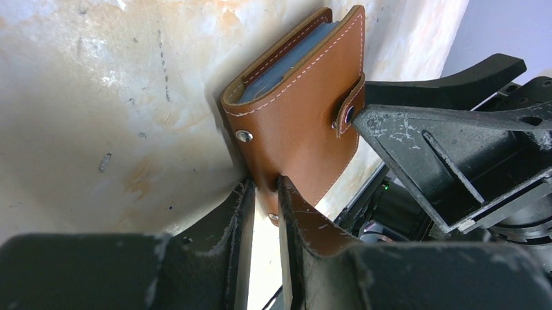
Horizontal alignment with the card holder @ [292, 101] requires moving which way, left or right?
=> right
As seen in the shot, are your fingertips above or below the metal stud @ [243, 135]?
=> Below
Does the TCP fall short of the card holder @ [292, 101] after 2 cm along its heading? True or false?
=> False
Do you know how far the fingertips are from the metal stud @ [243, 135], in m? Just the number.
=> 0.040
